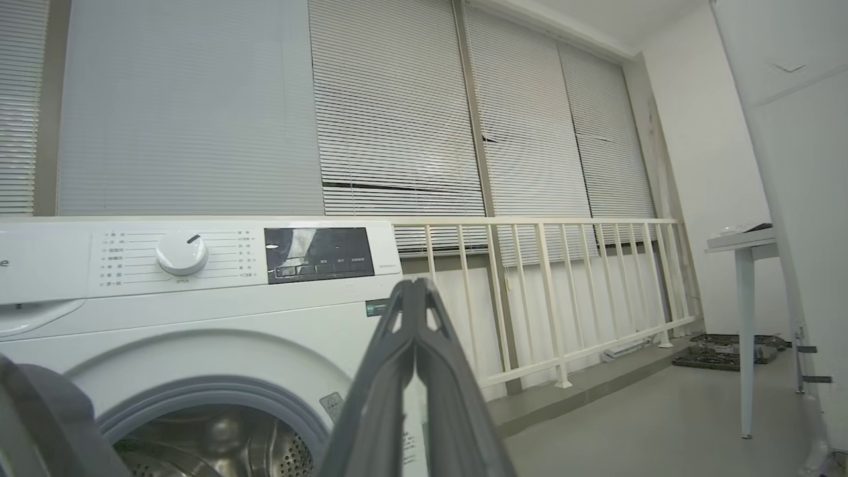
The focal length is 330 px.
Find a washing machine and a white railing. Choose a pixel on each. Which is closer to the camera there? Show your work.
Washing machine: at (201, 317), depth ≈ 39.2 cm
White railing: at (643, 307), depth ≈ 202.1 cm
Comparison: 39.2 < 202.1
Answer: washing machine
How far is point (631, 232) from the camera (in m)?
2.035
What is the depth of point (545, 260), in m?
1.713
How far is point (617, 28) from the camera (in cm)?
234.3
